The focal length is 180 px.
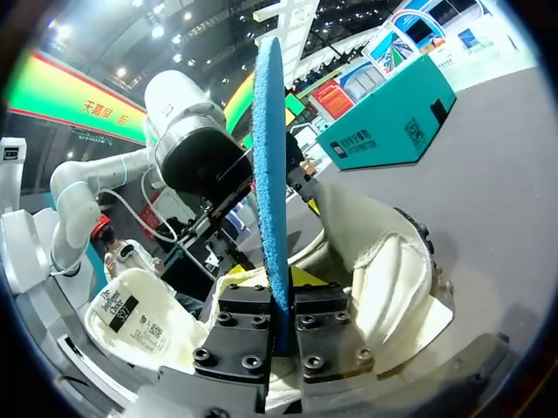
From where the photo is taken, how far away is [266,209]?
0.074m

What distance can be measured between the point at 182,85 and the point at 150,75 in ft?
20.749

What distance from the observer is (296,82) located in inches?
282.32

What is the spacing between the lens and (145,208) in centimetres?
508.0

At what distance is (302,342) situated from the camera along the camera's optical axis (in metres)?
0.054

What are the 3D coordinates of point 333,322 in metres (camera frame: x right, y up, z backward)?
(0.021, -0.052, -0.064)

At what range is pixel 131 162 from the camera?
0.446 m

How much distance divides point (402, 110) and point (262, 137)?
300 mm

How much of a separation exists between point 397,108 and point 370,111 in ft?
0.158

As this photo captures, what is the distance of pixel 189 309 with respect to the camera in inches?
46.38

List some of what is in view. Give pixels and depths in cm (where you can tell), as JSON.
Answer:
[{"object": "insole", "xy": [271, 192], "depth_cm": 7.2}, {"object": "tongue", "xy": [132, 318]}]

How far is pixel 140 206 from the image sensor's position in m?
5.036

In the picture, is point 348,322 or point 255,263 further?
point 255,263

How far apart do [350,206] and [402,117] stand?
25.4cm

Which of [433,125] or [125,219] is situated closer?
[433,125]

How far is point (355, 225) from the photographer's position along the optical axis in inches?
3.81

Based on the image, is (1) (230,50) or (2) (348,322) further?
(1) (230,50)

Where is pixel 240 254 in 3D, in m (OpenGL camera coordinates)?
(-0.045, -0.057, -0.184)
